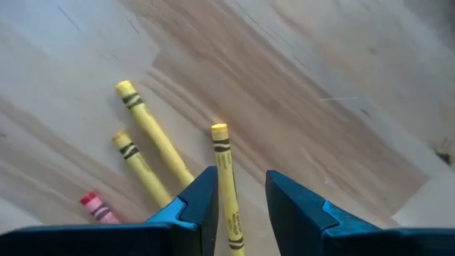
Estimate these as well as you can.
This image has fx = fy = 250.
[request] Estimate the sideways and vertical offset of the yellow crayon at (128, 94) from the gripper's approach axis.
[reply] It's 6.1 cm to the left and 3.1 cm up.
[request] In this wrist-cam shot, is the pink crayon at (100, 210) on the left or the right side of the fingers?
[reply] The answer is left.
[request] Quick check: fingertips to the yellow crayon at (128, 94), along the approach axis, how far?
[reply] Looks like 3.4 cm.
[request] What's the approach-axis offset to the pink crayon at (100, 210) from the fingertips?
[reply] Still 2.3 cm.
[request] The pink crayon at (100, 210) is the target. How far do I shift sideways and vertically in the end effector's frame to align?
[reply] The sideways and vertical offset from the gripper's axis to the pink crayon at (100, 210) is 8.3 cm to the left and 3.6 cm down.
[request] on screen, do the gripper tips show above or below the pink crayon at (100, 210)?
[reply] The gripper tips appear above the pink crayon at (100, 210) in the camera image.
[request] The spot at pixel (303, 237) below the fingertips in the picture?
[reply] Yes.
